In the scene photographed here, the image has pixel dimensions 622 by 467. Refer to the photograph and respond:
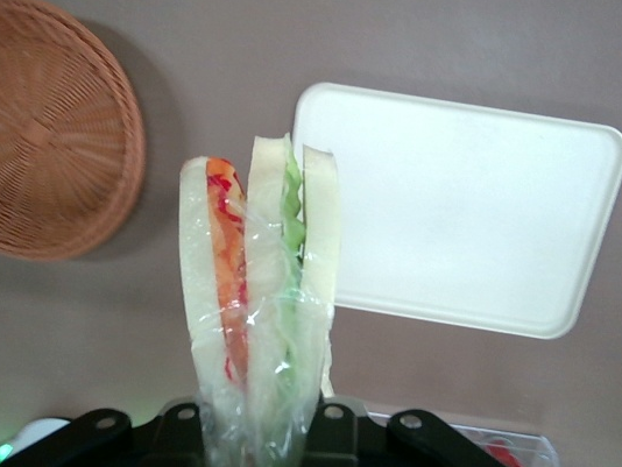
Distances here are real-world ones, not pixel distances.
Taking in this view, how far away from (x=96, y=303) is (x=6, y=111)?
10.47 inches

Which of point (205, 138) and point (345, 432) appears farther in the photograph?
point (205, 138)

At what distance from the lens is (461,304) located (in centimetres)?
57.7

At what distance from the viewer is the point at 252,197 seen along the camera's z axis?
6.25 inches

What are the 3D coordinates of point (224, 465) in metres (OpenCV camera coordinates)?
(-0.024, 0.063, 0.123)

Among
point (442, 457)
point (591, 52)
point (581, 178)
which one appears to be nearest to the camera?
point (442, 457)

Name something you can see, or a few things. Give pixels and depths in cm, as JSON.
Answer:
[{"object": "cream-beige tray", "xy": [479, 214], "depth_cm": 54.6}, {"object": "sandwich", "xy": [259, 297], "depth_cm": 14.0}, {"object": "reddish-brown wicker basket", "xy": [26, 121], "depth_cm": 54.1}]

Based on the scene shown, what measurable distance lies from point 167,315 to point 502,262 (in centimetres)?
44.2

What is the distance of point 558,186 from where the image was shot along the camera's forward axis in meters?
0.531

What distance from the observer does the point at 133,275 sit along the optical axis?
60.0 cm

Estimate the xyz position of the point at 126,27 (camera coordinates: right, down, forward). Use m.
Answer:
(-0.215, -0.240, 0.520)

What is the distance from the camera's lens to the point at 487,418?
24.27 inches

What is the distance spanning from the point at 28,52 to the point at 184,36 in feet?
0.602

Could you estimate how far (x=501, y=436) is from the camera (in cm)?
62.0

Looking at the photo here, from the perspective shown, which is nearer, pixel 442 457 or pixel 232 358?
pixel 442 457

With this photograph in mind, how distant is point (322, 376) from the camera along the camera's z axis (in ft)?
0.442

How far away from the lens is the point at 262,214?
0.506 ft

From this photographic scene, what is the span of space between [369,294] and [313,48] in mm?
305
